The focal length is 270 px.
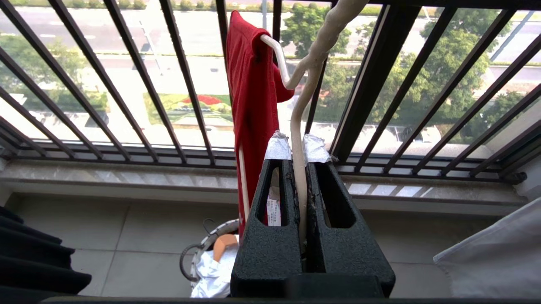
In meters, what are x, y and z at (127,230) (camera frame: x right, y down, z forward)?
(-0.755, 0.397, 1.368)

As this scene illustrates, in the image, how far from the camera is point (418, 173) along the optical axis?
1.152 metres

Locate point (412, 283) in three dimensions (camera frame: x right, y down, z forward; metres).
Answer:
(0.620, 0.599, 1.241)

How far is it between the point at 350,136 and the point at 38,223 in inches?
63.12

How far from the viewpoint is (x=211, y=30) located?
0.717 m

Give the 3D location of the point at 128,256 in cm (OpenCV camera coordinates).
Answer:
(-72.4, 50.9, 132.2)

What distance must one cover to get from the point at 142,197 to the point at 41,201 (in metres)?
0.578

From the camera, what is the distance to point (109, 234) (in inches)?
53.57

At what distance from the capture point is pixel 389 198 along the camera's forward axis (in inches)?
45.42

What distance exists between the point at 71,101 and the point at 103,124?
5.12 inches

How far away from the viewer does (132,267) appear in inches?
51.18

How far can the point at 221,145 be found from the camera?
1.195m

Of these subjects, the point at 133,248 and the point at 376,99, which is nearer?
the point at 376,99

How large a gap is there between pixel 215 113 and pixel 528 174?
1274mm

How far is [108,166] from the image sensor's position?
124.2 cm

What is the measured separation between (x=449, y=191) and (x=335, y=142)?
0.554 meters

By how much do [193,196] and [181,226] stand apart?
18.4cm

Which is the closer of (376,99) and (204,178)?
(376,99)

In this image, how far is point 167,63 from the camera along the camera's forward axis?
82.6 centimetres

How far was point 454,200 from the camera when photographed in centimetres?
115.4

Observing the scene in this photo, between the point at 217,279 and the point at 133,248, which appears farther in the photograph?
the point at 133,248
